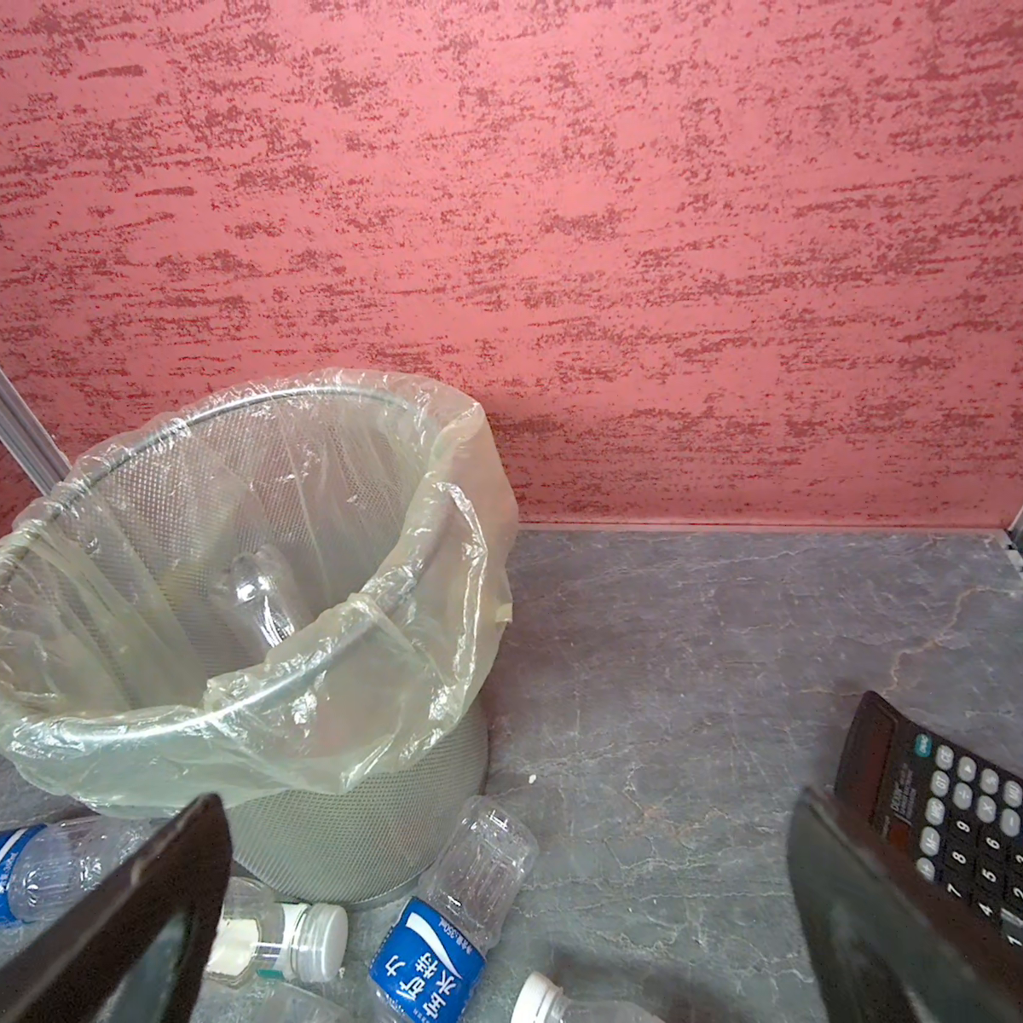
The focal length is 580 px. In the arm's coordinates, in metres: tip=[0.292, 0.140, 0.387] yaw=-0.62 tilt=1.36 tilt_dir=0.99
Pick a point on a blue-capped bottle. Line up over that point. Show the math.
Blue-capped bottle: pixel (428, 961)
Going straight down, the gripper lands: below the picture
Error right in the picture ≈ -0.095 m
Error up in the picture ≈ 0.065 m
Picture right, in the arm's axes = (cos(yaw), sin(yaw)) = (cos(-0.62), sin(-0.62)) = (0.814, -0.581)
Picture up, in the arm's axes = (-sin(yaw), cos(yaw)) = (0.581, 0.814)
Move = error right × picture right + error up × picture up = -0.095 × (0.814, -0.581) + 0.065 × (0.581, 0.814) = (-0.040, 0.108) m
Goal = tip + move = (0.292, 0.140) + (-0.040, 0.108) = (0.252, 0.248) m
Distance to move = √((-0.040)² + 0.108²) = 0.115 m
Lined up to begin with (within 0.02 m)? 0.115 ≥ 0.02, so no
